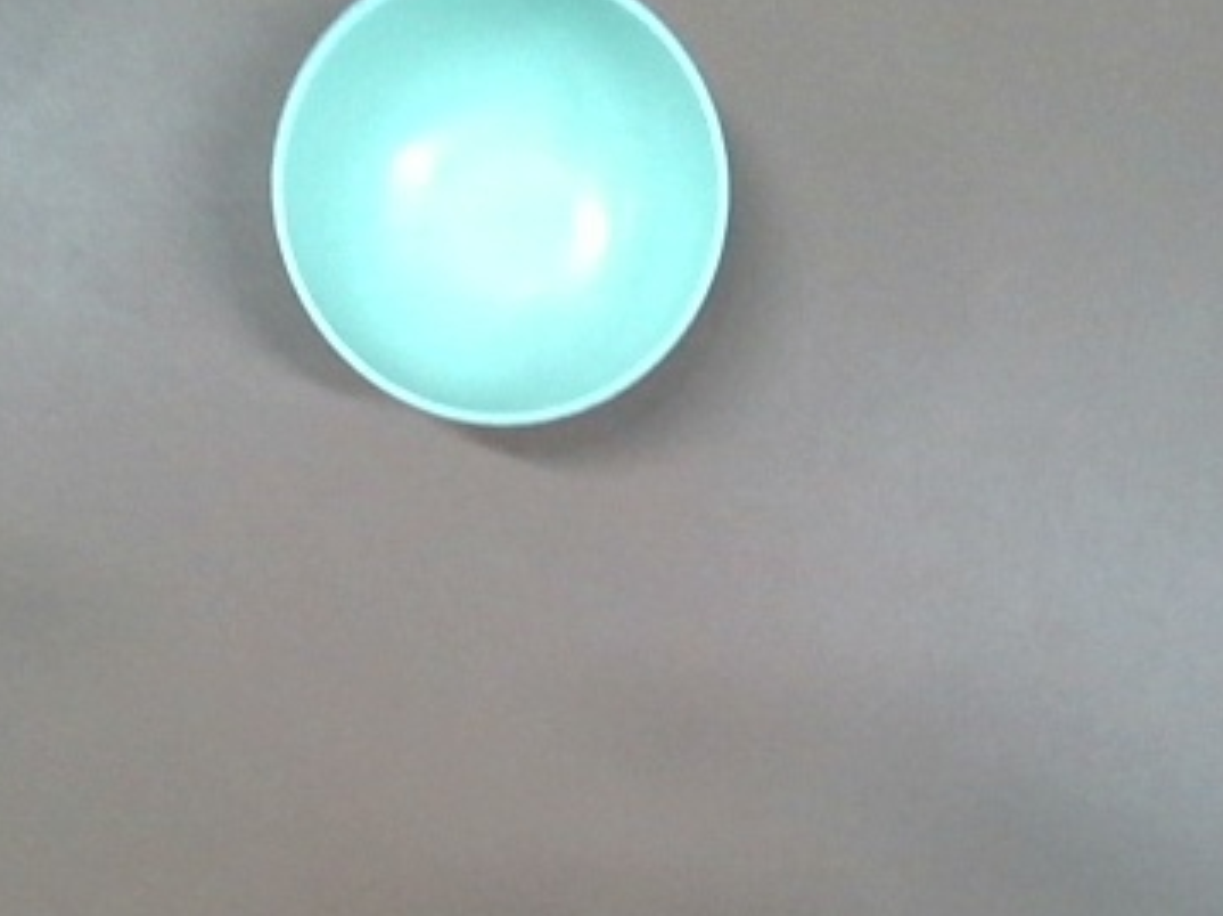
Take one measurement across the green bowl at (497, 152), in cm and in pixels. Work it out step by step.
Real size ≈ 13.4 cm
Opposite edges: (275, 187), (725, 187)
Size in the image = 725 − 275 = 450 px
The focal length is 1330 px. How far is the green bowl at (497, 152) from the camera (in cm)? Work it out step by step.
Distance = focal length × real size ÷ size in the image = 1330 × 13.4 ÷ 450 = 39.6 cm
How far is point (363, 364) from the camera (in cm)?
39.7
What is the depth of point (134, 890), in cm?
47.5
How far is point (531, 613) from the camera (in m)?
0.467
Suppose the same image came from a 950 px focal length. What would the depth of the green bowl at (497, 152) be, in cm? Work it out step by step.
Distance = focal length × real size ÷ size in the image = 950 × 13.4 ÷ 450 = 28.3 cm
